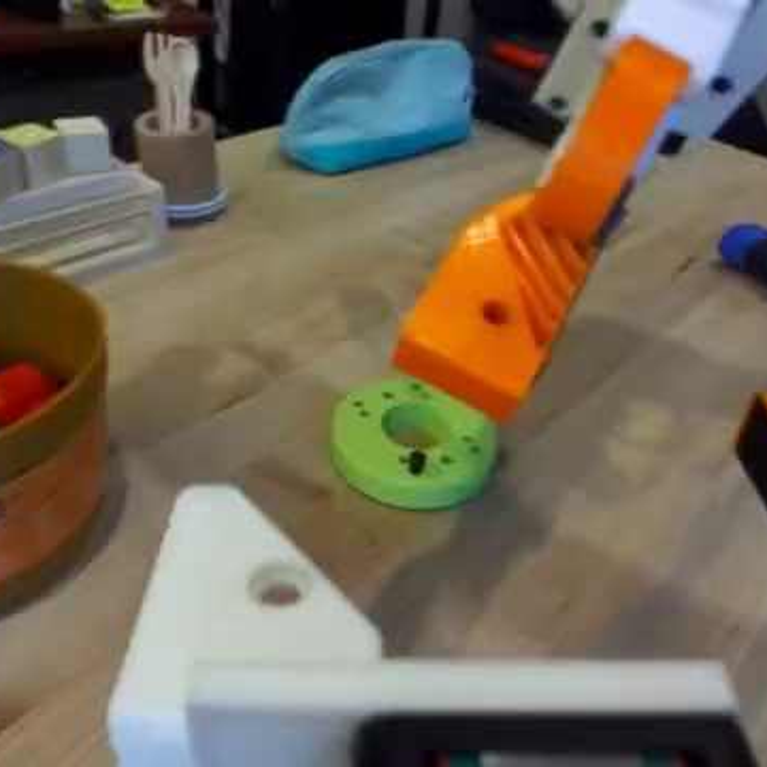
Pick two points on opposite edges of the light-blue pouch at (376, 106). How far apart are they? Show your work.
Physical size ≈ 9.8 cm
Opposite edges: (363, 50), (389, 160)
Size in the image = √((389 − 363)² + (160 − 50)²) = 113 px
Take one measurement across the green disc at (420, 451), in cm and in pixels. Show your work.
Physical size ≈ 8.9 cm
Opposite edges: (335, 408), (485, 484)
Size in the image = √((485 − 335)² + (484 − 408)²) = 168 px
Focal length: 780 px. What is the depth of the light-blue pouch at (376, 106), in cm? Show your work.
Depth = focal length × physical size ÷ size in the image = 780 × 9.8 ÷ 113 = 67.6 cm
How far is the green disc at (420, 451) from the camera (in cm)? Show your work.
Depth = focal length × physical size ÷ size in the image = 780 × 8.9 ÷ 168 = 41.3 cm
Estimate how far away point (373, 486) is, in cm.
38.7
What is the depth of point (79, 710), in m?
0.292
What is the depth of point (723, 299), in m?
0.601
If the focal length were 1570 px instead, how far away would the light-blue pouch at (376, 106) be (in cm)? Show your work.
Depth = focal length × physical size ÷ size in the image = 1570 × 9.8 ÷ 113 = 136.2 cm
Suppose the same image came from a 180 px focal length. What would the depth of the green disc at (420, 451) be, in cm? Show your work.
Depth = focal length × physical size ÷ size in the image = 180 × 8.9 ÷ 168 = 9.5 cm
